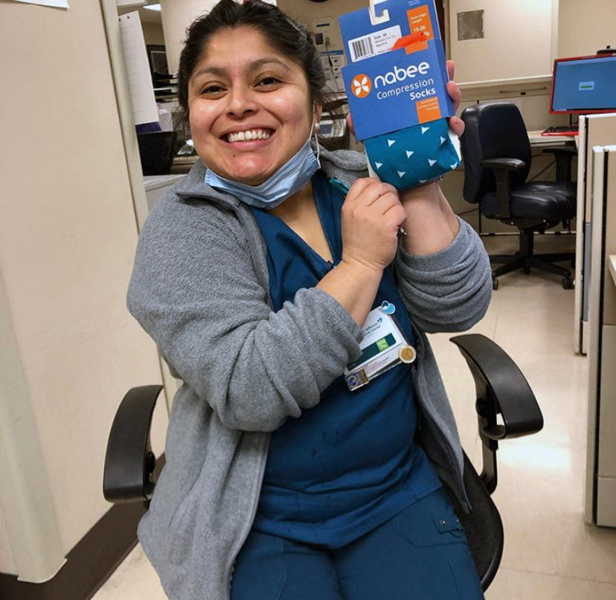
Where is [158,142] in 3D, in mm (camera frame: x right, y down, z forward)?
(-515, -543, 2168)

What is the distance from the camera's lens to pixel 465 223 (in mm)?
1110

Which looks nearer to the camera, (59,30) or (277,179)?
(277,179)

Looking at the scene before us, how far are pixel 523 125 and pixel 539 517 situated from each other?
2.75 meters

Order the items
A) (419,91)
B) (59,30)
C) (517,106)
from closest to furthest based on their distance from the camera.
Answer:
(419,91) < (59,30) < (517,106)

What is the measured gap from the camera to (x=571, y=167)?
14.3 feet

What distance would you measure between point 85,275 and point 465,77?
383 centimetres

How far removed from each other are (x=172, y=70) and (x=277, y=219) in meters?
1.33

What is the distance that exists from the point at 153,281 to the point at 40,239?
0.72 m

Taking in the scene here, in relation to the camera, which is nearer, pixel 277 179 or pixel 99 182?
pixel 277 179

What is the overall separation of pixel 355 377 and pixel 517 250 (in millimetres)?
3838

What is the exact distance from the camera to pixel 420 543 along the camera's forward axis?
1.02 meters

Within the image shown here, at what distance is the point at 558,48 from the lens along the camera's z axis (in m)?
5.18

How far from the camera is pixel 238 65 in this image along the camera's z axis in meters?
0.97

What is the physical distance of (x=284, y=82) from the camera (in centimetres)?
101

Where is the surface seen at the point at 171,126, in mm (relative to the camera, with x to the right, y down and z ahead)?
(-471, -597, 2168)

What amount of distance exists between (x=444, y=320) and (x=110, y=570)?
1.31 m

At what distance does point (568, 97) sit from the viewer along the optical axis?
415 cm

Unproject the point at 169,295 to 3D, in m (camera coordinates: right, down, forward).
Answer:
(-0.20, -0.01, 0.90)

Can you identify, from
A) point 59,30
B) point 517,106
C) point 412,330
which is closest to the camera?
point 412,330

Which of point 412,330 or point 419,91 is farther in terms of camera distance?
point 412,330

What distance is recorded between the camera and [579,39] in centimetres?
511

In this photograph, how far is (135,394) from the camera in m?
1.19
